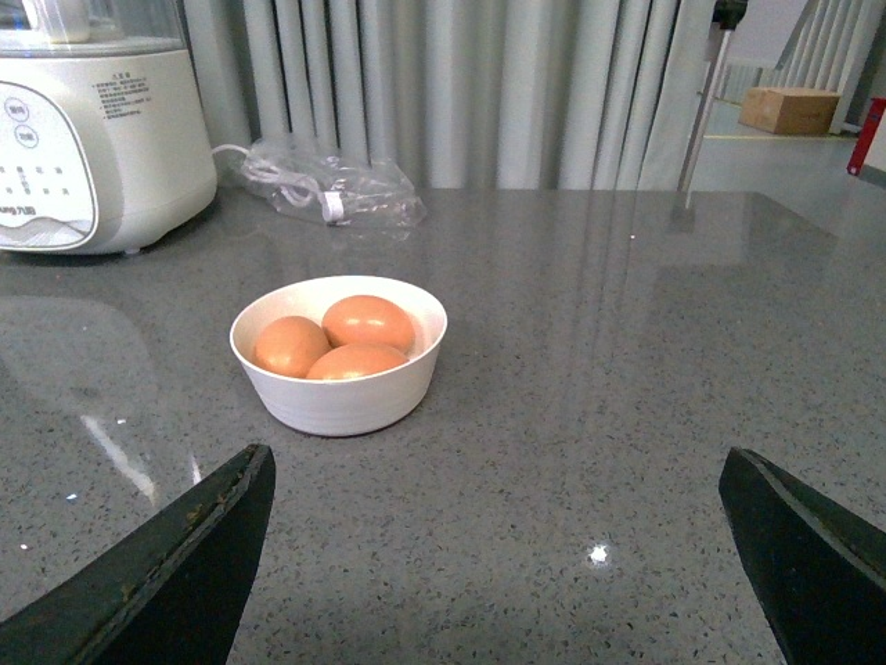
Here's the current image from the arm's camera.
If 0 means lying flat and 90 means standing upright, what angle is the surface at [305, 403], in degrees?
74
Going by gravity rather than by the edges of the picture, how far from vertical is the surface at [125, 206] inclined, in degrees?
4
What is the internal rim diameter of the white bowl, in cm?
11.1
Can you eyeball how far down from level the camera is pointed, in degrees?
30
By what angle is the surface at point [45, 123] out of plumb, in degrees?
1
